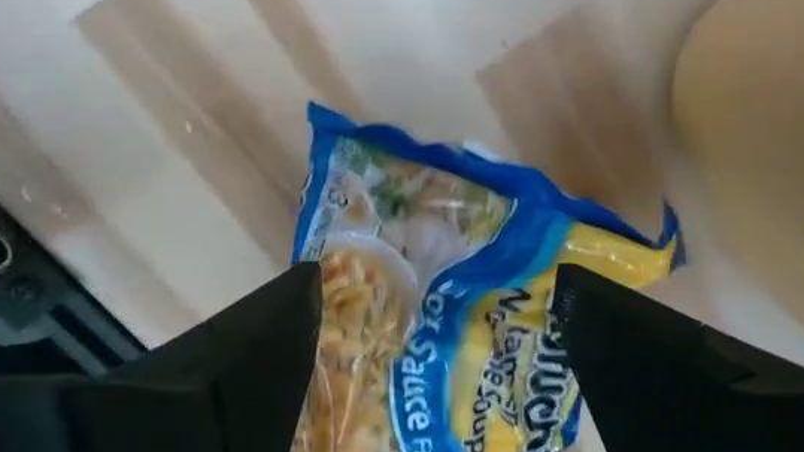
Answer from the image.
Need depth of the blue-and-yellow Maruchan noodle packet located at (440, 230) from the camera. A rough figure will do. Answer: 11 centimetres
Along the tool's up/down axis, how far is the blue-and-yellow Maruchan noodle packet located at (440, 230) from the gripper's pointing line? A rough figure will do. Answer: Up: 1 centimetre
